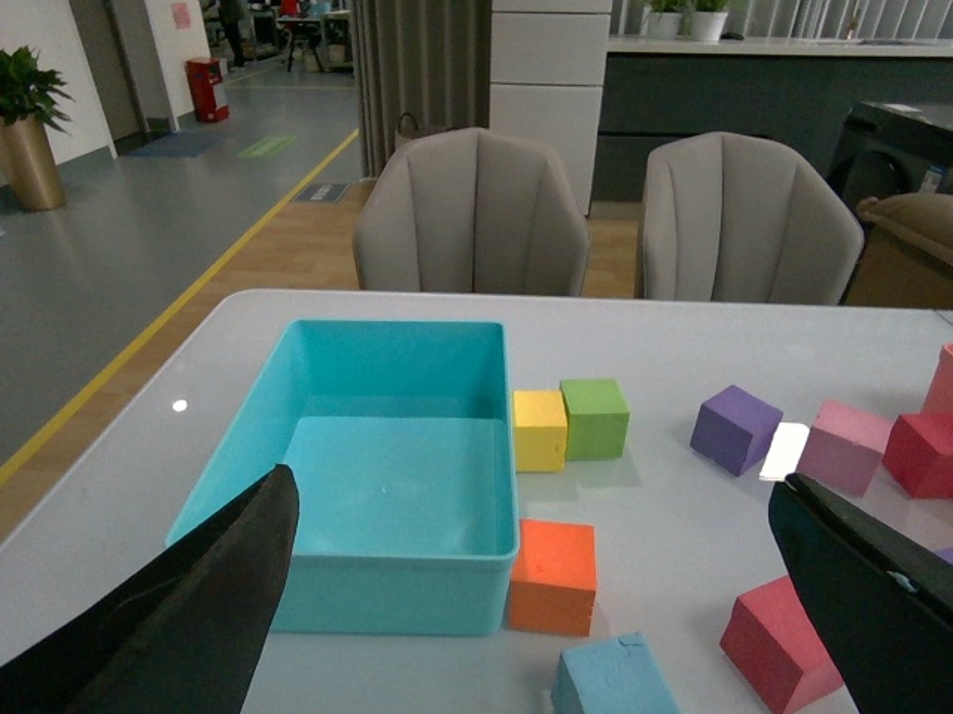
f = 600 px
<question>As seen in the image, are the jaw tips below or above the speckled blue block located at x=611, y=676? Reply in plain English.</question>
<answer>The jaw tips appear above the speckled blue block located at x=611, y=676 in the image.</answer>
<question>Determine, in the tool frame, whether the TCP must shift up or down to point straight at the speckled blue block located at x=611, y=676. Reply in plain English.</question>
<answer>To aim directly at the speckled blue block located at x=611, y=676, the end effector must shift, in its own frame, down.</answer>
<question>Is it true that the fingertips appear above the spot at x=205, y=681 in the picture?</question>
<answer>Yes.</answer>
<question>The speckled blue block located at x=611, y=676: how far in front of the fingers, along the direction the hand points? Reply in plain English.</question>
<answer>The remaining forward travel before the fingers are even with the speckled blue block located at x=611, y=676 is 14.2 cm.</answer>
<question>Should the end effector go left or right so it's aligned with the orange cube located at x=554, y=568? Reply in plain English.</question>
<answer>Measured against the claw, the orange cube located at x=554, y=568 lies right.</answer>
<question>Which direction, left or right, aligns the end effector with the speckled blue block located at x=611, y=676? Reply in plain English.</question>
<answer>The side of the gripper that the speckled blue block located at x=611, y=676 is on is the right.</answer>
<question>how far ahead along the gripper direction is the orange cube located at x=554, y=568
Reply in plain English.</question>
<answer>The gripper's remaining advance to be level with the orange cube located at x=554, y=568 is 22.3 cm.</answer>
